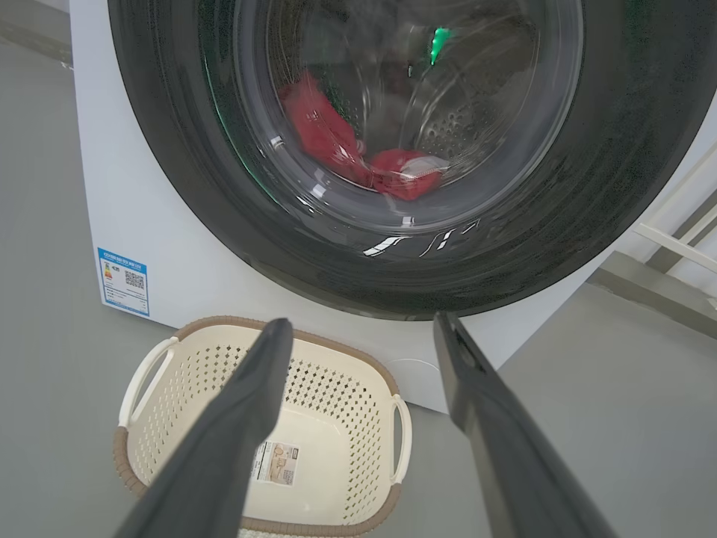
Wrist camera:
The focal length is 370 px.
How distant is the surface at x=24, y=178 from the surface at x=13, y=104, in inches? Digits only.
12.6
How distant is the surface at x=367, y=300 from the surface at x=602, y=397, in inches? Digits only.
28.4
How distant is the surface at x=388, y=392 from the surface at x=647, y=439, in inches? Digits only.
26.6
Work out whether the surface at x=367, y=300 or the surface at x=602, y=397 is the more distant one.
surface at x=602, y=397
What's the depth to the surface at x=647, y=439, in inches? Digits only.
29.5
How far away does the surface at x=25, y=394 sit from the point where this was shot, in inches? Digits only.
17.5
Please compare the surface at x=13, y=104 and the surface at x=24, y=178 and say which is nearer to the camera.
surface at x=24, y=178
